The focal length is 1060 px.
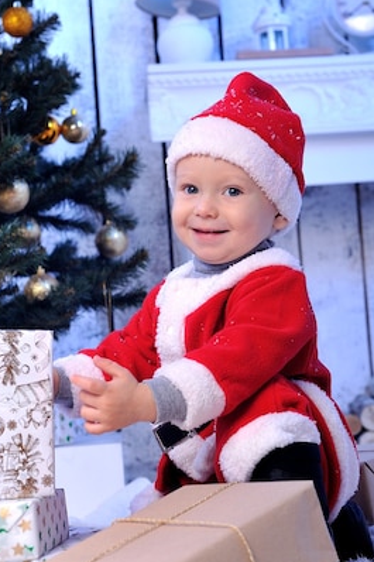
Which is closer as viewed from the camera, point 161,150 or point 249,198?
point 249,198

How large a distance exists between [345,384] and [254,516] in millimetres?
1968

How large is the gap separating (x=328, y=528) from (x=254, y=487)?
90 millimetres

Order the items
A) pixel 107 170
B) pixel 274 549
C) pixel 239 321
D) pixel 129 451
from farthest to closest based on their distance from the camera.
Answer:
pixel 129 451 > pixel 107 170 > pixel 239 321 > pixel 274 549

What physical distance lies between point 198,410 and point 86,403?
0.13m

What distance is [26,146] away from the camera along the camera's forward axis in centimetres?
209

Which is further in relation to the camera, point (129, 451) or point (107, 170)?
point (129, 451)

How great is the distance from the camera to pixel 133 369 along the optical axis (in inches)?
56.9

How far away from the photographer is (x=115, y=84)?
9.63ft

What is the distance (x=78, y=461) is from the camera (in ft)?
7.08

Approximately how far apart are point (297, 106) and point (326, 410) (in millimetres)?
1396

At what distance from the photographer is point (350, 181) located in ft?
8.66

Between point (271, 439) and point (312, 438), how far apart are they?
6 centimetres

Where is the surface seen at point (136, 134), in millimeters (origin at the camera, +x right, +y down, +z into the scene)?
(-140, -404, 2919)

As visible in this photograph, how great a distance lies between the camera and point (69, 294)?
2.17 m

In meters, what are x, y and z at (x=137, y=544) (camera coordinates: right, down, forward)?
(-0.05, 0.26, 1.05)

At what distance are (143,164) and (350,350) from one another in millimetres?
805

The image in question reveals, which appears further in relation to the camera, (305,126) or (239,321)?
(305,126)

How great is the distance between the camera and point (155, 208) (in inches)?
115

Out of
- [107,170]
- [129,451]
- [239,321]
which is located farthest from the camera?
[129,451]

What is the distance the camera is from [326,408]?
1.31 m

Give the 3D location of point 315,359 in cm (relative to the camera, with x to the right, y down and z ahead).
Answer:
(17, 10, 137)

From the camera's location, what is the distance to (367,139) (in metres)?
2.65
